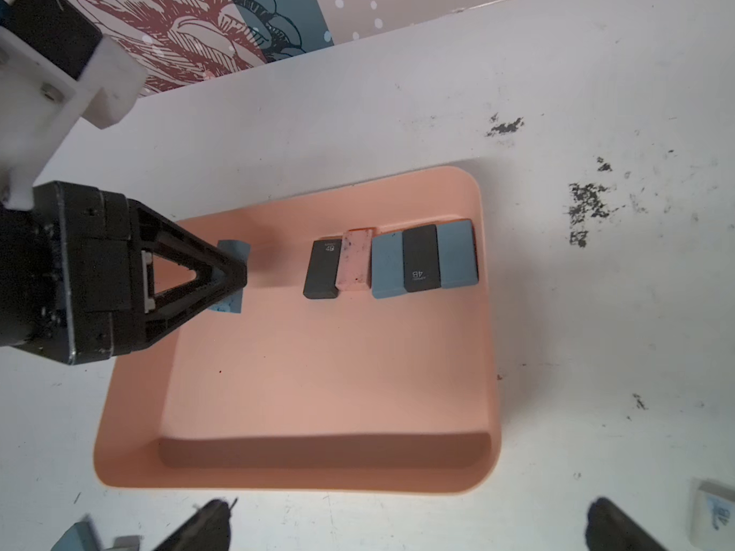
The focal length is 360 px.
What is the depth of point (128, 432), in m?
0.263
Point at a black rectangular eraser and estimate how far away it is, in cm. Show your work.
Position in the image: (420, 237)
Edge pixels: (418, 227), (423, 290)
Span in the image = √((423 - 418)² + (290 - 227)²) = 63 px
Real span ≈ 4.6 cm
Distance from the camera = focal length × real span / span in the image = 360 × 4.6 / 63 = 26.3 cm
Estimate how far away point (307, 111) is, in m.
0.357
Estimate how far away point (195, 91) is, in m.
0.422
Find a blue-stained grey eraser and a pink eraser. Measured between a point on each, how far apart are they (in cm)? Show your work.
Blue-stained grey eraser: pixel (459, 272), depth ≈ 24.5 cm
Pink eraser: pixel (355, 250), depth ≈ 27.4 cm
Offset in the image plane ≈ 7.7 cm
Depth offset = 27.4 - 24.5 = 2.9 cm
Total distance = √(offset in the image plane² + depth offset²) = √(7.7² + 2.9²) = 8.2 cm
